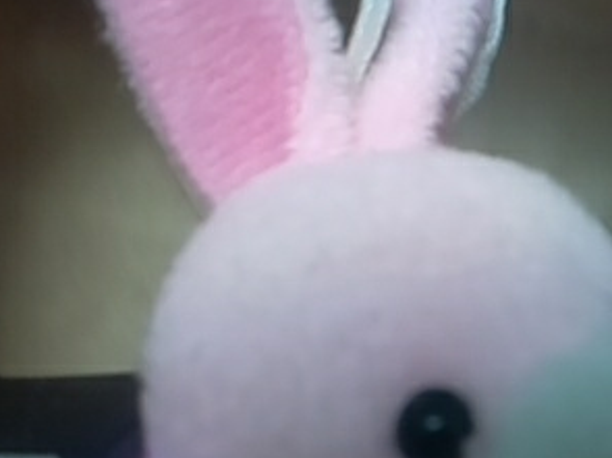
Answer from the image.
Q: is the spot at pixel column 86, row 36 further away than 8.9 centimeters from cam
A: yes
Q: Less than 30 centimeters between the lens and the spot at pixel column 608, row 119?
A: yes
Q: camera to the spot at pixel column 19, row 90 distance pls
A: 20.5 centimeters
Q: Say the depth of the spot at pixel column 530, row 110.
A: 17.9 centimeters
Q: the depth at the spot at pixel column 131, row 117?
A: 20.2 centimeters
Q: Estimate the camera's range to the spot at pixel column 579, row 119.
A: 17.6 centimeters
